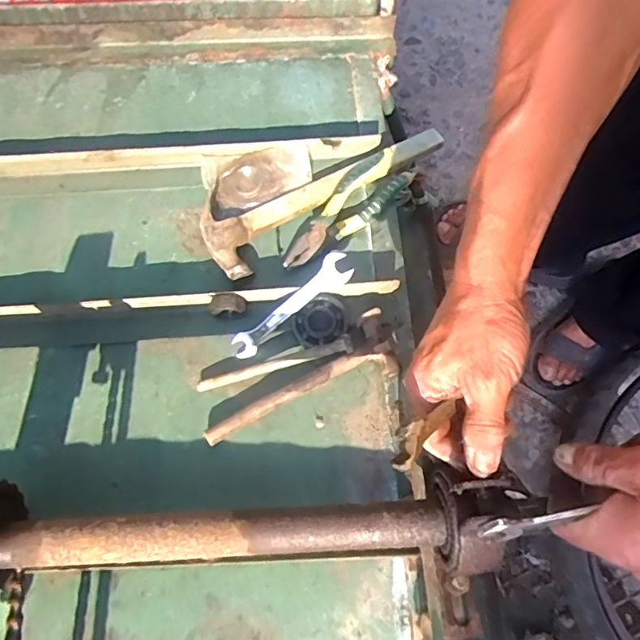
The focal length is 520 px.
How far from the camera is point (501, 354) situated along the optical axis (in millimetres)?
311

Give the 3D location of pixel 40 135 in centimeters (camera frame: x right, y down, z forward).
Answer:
(-36.9, -24.3, 67.9)

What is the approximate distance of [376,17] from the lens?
0.730 metres

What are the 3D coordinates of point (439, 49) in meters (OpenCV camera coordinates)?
(0.238, -0.538, 1.025)

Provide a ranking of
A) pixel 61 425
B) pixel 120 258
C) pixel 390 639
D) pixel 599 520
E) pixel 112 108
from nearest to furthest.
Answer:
pixel 599 520, pixel 390 639, pixel 61 425, pixel 120 258, pixel 112 108

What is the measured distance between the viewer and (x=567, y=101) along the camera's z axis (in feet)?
0.986

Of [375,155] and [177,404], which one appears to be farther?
[375,155]

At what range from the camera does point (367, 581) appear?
464mm

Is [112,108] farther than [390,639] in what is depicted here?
Yes

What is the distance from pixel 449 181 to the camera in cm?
97.6

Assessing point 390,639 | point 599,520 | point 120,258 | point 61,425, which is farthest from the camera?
point 120,258

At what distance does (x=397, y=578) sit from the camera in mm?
467

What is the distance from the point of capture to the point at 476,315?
316 millimetres

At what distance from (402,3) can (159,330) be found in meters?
0.887

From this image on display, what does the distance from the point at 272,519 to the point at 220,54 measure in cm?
65.8

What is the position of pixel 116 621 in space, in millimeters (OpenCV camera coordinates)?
(-177, 263, 448)

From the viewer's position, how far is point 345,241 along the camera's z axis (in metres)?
0.607

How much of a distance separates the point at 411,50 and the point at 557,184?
84.0cm

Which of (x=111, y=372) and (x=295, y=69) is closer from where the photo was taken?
(x=111, y=372)

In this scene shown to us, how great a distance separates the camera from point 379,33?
73.9 centimetres

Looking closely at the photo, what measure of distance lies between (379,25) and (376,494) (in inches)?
25.01

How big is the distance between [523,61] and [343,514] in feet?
1.002

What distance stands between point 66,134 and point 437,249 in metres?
0.616
